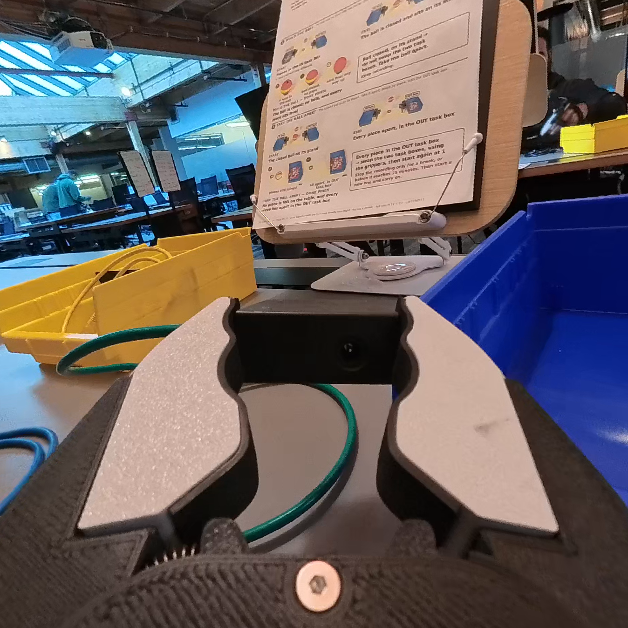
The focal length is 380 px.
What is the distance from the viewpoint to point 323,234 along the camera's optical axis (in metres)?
0.46

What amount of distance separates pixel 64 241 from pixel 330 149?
4868 mm

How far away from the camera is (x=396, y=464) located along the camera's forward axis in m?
0.07

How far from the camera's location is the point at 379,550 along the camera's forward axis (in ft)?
0.57

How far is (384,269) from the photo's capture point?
0.57 metres

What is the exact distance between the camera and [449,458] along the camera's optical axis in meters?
0.07

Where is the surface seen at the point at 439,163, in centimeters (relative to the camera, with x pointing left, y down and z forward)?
(-13.2, -15.6, 39.3)

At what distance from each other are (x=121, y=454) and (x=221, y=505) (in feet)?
0.07

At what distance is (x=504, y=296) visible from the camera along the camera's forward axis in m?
0.28

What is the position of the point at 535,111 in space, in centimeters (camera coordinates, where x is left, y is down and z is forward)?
(-81.5, -74.4, 138.7)

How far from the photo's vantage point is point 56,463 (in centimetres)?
7.0

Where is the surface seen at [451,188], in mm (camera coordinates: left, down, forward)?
(-140, -126, 382)

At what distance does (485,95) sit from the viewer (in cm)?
37.4

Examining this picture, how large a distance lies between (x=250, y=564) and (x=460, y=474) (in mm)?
40

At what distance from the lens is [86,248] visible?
4.43 metres

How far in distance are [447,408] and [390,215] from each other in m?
0.36
